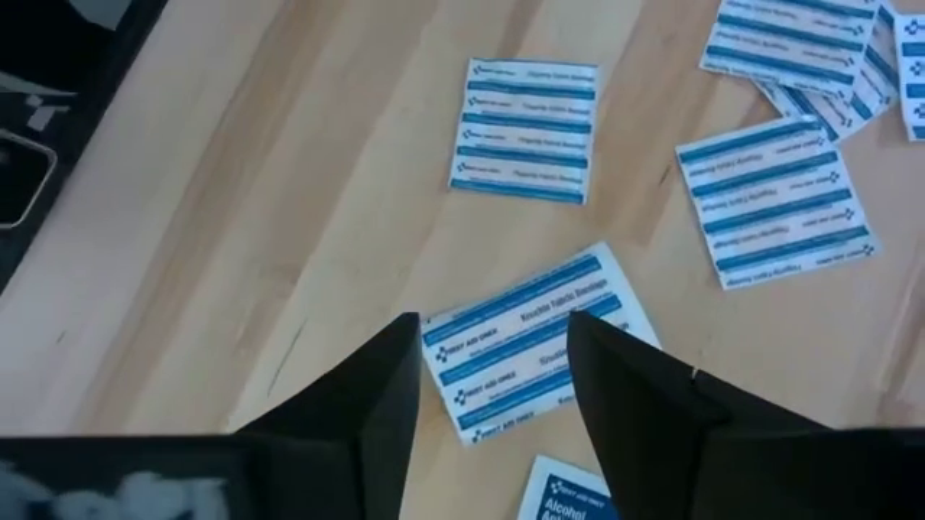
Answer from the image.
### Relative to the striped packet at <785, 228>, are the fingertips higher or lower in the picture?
In the picture, the fingertips appear lower than the striped packet at <785, 228>.

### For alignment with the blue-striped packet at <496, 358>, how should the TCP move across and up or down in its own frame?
The in-plane displacement from the gripper axis to the blue-striped packet at <496, 358> amounts to 0.2 in right and 2.1 in down.

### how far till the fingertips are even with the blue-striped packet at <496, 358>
2.9 in along the approach axis.

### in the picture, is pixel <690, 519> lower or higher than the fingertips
In the picture, pixel <690, 519> appears lower than the fingertips.

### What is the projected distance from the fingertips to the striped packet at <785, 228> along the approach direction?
Approximately 3.4 in.

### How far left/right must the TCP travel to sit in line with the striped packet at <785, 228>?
Roughly 4.8 in right for the striped packet at <785, 228>.

